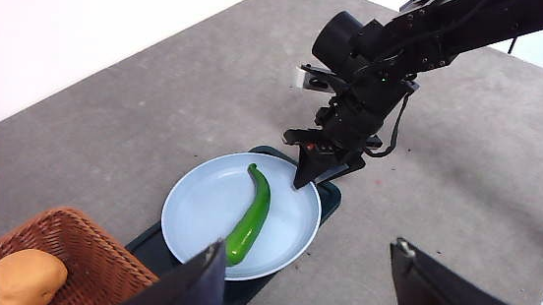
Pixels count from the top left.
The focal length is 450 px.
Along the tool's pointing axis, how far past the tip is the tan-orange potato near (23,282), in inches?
10.3 in.

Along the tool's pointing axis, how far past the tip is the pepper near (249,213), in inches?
15.7 in.

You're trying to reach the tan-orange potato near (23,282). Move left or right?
From what I can see, left.

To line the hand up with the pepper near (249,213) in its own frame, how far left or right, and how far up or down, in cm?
You'd move 7.8 cm left and 18.8 cm down.

